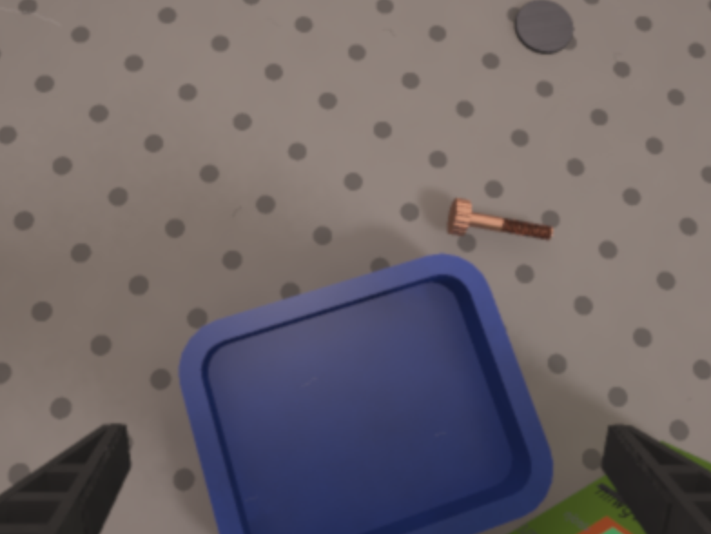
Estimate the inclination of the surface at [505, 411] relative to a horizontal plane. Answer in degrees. 88
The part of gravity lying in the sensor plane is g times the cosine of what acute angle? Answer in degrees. 77
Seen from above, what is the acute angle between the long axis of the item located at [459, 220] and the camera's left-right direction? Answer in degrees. 9
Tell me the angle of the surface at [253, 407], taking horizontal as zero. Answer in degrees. 0
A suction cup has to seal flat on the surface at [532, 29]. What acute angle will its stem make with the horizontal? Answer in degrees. 90
